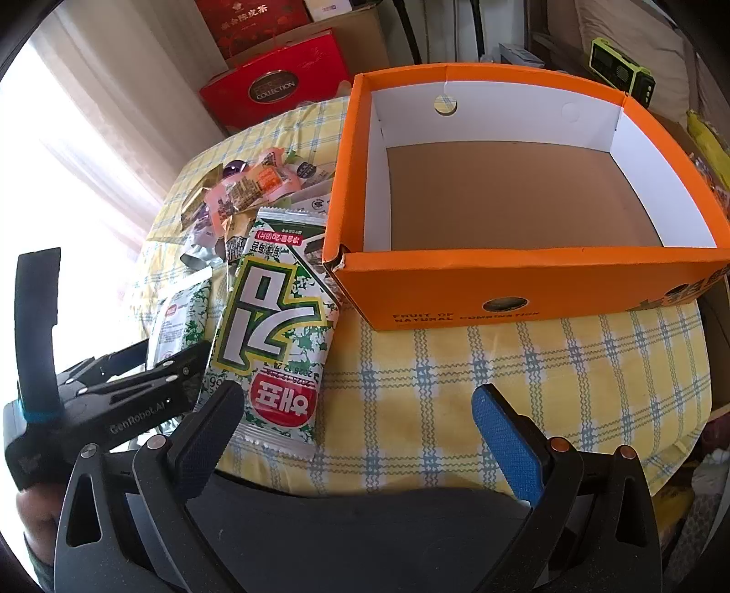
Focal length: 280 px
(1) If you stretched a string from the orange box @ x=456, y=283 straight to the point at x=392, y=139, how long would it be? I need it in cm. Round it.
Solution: About 17 centimeters.
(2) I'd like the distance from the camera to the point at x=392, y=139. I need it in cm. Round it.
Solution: Approximately 21 centimeters.
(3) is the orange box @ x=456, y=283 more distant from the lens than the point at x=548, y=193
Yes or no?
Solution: No
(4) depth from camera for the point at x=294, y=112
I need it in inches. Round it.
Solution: I'd say 12 inches.
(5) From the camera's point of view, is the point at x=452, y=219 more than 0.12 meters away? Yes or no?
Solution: Yes
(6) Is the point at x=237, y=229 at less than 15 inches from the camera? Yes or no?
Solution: Yes
